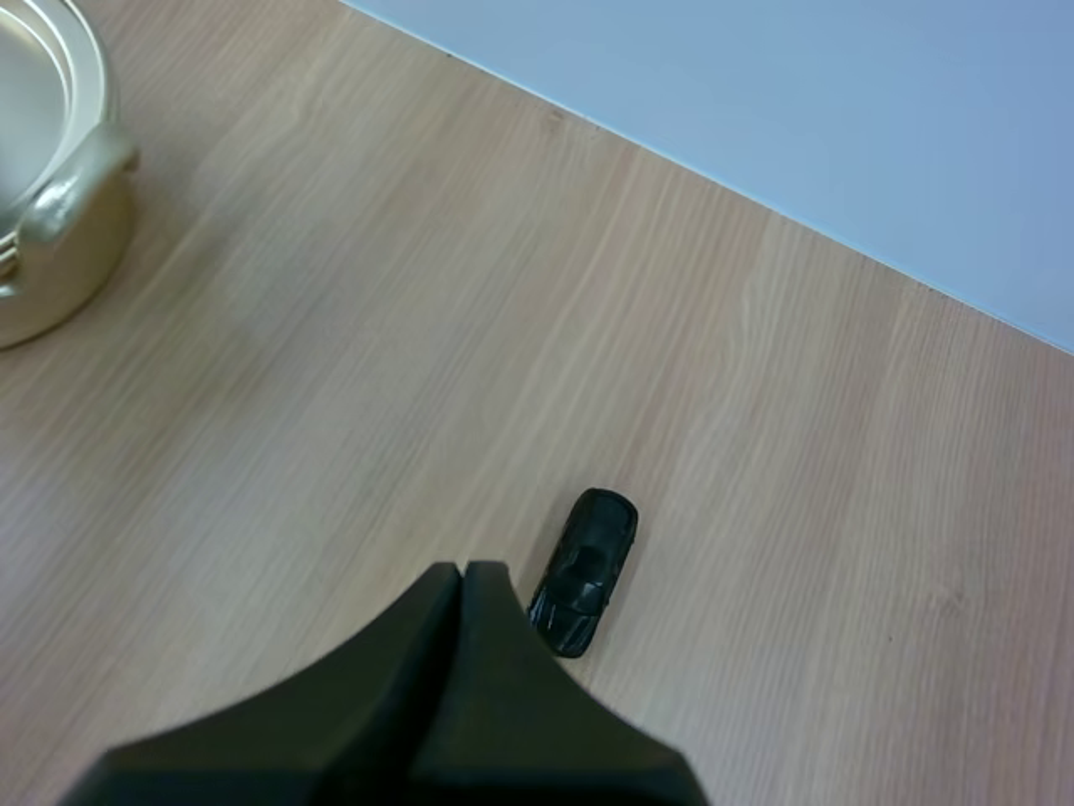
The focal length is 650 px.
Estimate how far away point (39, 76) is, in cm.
24.5
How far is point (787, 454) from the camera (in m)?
0.311
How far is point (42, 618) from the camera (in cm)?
23.7
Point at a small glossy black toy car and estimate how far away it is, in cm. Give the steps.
Pixel: (573, 596)
Edges: (552, 558), (615, 585)
Apparent size = √((615 - 552)² + (585 - 558)²) = 69 px
Physical size ≈ 2.7 cm
Depth = focal length · physical size / apparent size = 650 · 2.7 / 69 = 25.4 cm
